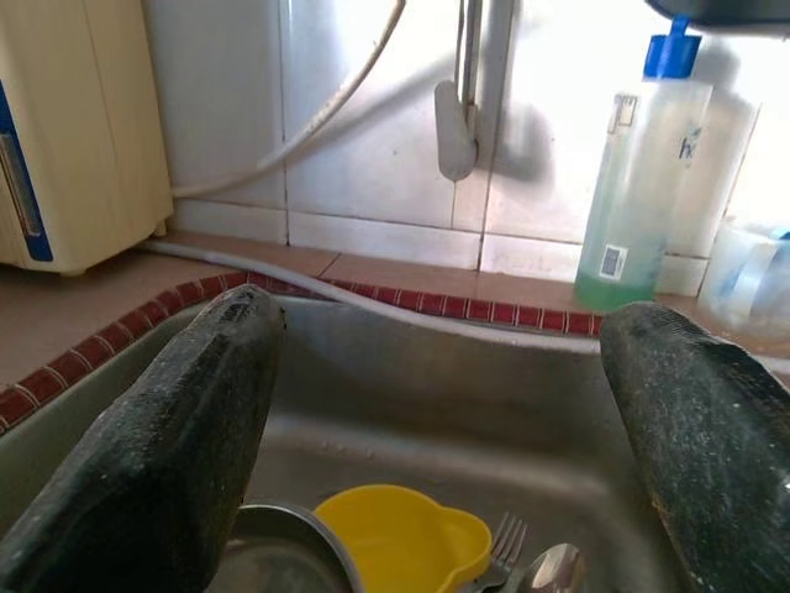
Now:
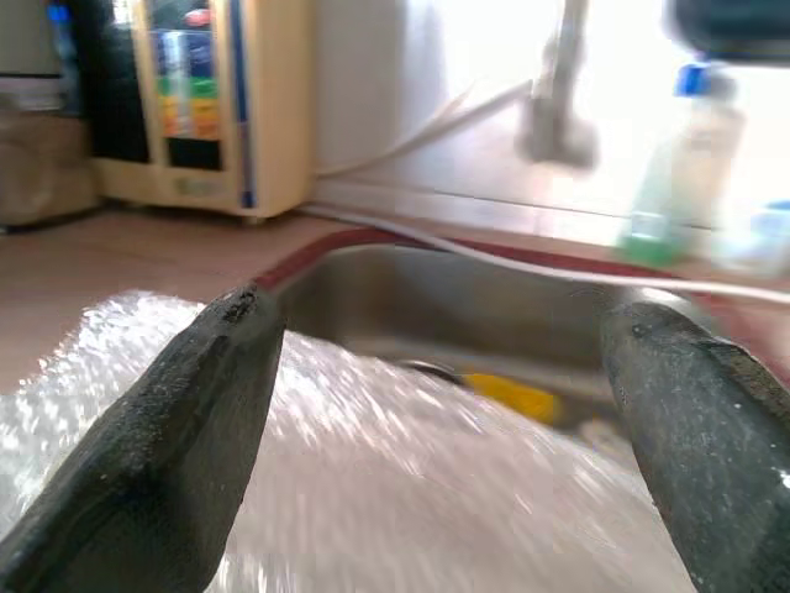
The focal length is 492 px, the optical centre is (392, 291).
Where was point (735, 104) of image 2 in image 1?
[722, 88]
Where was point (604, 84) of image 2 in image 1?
[546, 65]
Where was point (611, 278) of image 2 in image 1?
[566, 337]
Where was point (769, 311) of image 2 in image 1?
hidden
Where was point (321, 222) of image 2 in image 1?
[176, 266]
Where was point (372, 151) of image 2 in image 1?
[245, 163]
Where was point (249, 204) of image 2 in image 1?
[38, 254]
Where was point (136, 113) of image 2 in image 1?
out of view
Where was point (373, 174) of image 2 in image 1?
[250, 195]
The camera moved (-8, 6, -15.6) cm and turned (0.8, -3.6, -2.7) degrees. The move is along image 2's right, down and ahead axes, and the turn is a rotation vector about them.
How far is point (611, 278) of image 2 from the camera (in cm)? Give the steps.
Match in image 1: (566, 337)
Lens distortion: small
With the camera's turn undone = (566, 337) rotated by (-0.8, 3.6, 2.7) degrees = (599, 354)
Disparity in y = 354 - 278 = 76 px
Pixels from centre = 354 - 291 = 63 px
Depth = (focal length * move down - pixels from centre * move ahead) / disparity = (492 * 6 - 63 * (-15.6)) / 76 = (2952 - (-982.8)) / 76 = 3934.8 / 76 = 51.8 cm
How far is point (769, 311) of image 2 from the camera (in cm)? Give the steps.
Match in image 1: hidden, so can't triangulate
Estimated depth ~ 45.9 cm
